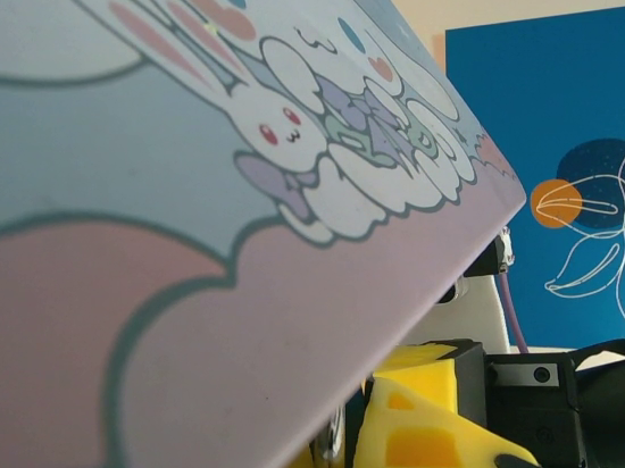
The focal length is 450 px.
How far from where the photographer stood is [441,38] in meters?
0.579

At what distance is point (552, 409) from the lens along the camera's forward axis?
6.43 inches

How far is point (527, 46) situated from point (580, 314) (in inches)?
13.60

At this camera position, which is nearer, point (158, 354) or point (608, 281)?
point (158, 354)

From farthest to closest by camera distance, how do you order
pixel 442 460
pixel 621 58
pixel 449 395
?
pixel 621 58 → pixel 449 395 → pixel 442 460

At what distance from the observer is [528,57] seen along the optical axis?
550 millimetres

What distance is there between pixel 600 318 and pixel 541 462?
18.94 inches

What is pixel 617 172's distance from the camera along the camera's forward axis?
0.527m

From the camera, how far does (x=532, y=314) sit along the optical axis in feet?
1.880

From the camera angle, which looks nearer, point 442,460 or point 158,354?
point 158,354

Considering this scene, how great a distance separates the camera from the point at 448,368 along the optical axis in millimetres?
129

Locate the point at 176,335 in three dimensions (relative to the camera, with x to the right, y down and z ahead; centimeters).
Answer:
(-1.3, 1.0, 4.4)

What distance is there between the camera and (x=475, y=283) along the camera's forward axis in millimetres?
202

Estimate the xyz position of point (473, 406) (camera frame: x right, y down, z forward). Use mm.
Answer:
(54, 58, 146)

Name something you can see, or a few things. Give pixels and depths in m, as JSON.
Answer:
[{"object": "tin", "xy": [191, 255], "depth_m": 0.049}]

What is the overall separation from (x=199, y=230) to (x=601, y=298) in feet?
2.050

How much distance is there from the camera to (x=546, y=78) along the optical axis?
546mm
